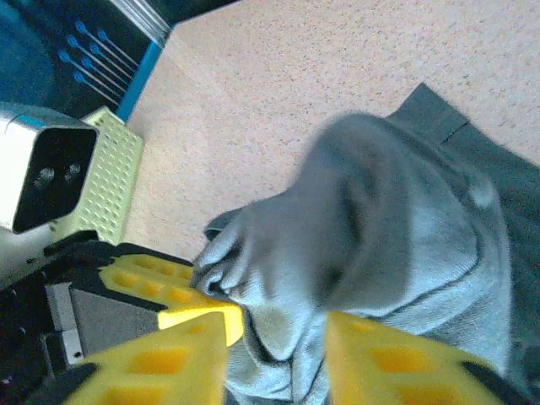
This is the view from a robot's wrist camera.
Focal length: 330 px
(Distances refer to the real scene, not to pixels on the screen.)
Measured point to point, the spot at pixel (x=524, y=330) and the spot at pixel (x=192, y=200) are 38.1 cm apart.
Looking through the camera, the spot at pixel (x=524, y=330) is about 20.8 cm away.
Looking at the spot at pixel (x=382, y=371) and the spot at pixel (x=36, y=65), what sits nearer the lens is the spot at pixel (x=382, y=371).
distance from the spot at pixel (x=191, y=178) to the spot at pixel (x=382, y=371) is roughly 44.9 cm
